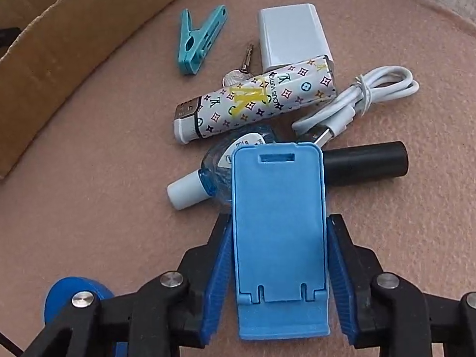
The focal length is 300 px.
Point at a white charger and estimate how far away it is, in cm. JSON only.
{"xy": [290, 37], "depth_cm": 15.0}
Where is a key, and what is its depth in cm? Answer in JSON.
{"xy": [246, 61], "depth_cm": 17.0}
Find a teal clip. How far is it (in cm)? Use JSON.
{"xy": [199, 39], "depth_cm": 16.9}
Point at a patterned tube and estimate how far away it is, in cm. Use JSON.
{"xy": [253, 103], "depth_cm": 13.6}
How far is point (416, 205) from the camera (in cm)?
13.0
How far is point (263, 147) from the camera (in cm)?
11.3
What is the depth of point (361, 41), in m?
0.176
